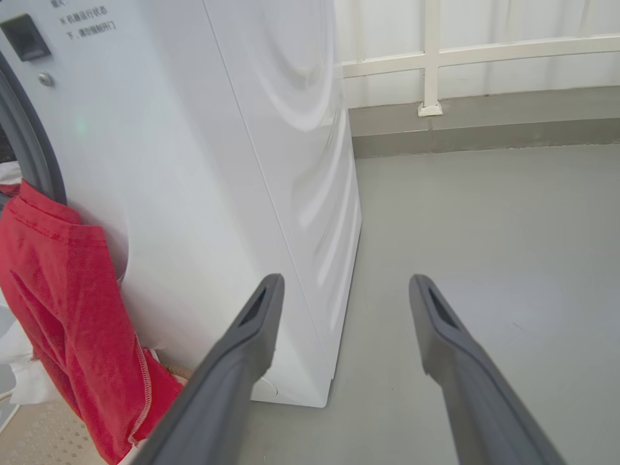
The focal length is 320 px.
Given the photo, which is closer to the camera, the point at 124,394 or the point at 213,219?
the point at 213,219

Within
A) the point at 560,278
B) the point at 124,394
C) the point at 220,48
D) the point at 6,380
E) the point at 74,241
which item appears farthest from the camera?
the point at 6,380

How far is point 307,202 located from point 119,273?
0.200m

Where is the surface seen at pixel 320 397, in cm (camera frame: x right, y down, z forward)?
(1.3, 21.6, 39.8)

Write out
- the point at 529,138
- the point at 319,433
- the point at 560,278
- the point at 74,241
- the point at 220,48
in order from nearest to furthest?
1. the point at 220,48
2. the point at 74,241
3. the point at 319,433
4. the point at 560,278
5. the point at 529,138

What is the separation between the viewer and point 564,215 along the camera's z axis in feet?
2.100

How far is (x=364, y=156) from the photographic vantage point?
1.027 metres

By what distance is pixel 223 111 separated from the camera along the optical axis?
21.0cm

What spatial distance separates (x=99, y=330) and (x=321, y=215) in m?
0.267

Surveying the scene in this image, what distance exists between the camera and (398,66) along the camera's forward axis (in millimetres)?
969

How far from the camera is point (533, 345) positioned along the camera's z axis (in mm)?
438

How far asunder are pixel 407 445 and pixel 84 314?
0.392 meters

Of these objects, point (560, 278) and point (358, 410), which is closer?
point (358, 410)

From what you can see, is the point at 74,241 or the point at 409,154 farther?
the point at 409,154

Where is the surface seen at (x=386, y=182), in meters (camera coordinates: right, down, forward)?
(0.214, -0.141, 0.894)

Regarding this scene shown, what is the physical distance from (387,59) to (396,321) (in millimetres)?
805

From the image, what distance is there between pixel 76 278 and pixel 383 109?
107.5 cm

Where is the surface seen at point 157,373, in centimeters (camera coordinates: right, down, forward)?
(-16.9, 15.6, 34.9)

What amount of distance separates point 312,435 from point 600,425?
1.209ft

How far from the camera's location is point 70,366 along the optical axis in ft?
1.038

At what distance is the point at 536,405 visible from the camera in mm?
373

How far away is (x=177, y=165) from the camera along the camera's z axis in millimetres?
203

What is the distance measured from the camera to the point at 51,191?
0.889 ft
